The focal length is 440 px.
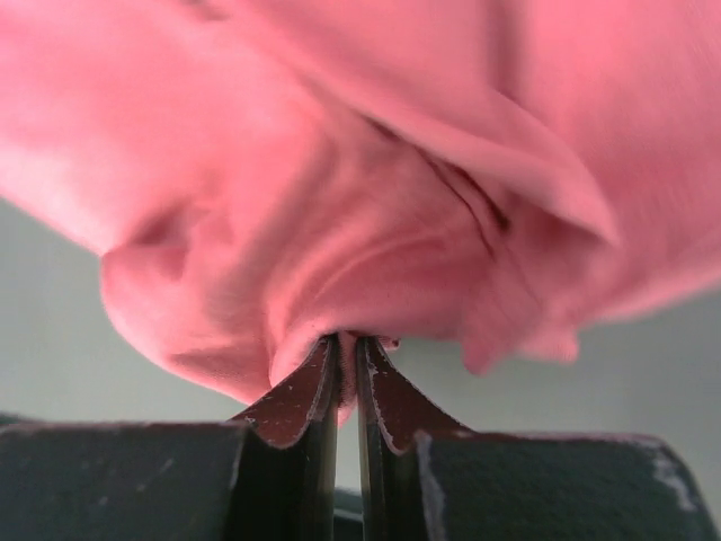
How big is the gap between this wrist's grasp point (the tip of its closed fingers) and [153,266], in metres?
0.077

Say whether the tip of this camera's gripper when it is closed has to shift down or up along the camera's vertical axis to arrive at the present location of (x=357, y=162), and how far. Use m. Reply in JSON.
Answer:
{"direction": "up", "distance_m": 0.054}

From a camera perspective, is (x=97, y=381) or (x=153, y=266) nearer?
(x=153, y=266)

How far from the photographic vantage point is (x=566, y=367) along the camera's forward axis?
0.449 ft

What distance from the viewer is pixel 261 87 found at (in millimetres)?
133

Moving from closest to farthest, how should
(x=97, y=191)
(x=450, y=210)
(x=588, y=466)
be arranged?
(x=588, y=466) → (x=450, y=210) → (x=97, y=191)

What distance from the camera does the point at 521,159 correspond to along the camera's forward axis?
118mm

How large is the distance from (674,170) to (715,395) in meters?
0.068

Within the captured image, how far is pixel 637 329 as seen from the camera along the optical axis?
0.412ft

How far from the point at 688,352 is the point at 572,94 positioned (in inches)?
3.13

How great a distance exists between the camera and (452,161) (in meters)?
0.126

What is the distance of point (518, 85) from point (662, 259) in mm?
61

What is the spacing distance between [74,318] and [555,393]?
197 mm

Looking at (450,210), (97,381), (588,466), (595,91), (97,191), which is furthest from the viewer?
(97,381)

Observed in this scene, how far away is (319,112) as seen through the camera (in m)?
0.130

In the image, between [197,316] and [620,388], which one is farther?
[197,316]

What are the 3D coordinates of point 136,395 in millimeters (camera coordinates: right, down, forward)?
(-104, 56, 204)

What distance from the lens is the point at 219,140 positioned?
0.469 ft

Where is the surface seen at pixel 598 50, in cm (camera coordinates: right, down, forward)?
(5.9, -5.6, 10.9)

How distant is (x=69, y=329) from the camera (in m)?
0.197

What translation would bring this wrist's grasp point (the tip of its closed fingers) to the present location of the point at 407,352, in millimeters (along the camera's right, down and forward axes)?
(20, 7, 4)

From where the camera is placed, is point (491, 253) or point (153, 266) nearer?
point (491, 253)

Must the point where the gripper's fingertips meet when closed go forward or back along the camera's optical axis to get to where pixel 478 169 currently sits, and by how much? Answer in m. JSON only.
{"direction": "back", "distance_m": 0.025}

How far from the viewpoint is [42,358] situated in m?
0.213

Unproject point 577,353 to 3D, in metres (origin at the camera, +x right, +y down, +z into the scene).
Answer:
(0.066, 0.024, 0.134)

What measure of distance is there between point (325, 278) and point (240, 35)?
0.256ft
